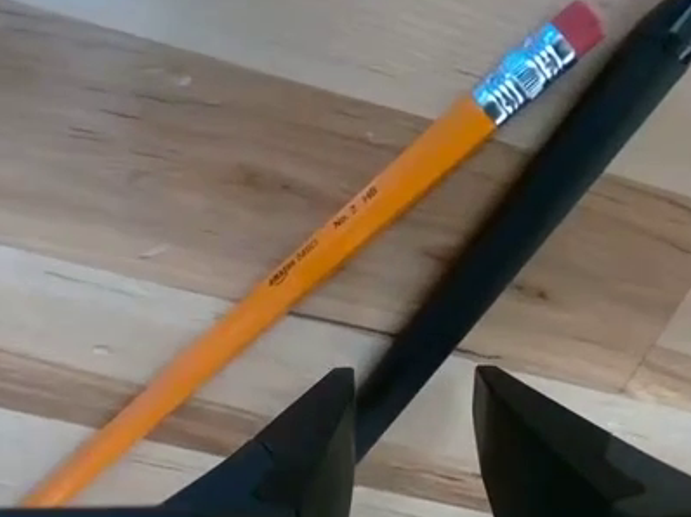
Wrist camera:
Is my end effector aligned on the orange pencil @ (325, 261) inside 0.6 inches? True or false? false
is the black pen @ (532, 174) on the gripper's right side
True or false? true
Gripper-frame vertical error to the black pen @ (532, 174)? up by 1.6 inches
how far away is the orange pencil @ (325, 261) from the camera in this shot ~4.0 inches
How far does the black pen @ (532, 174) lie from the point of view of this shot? ~3.7 inches
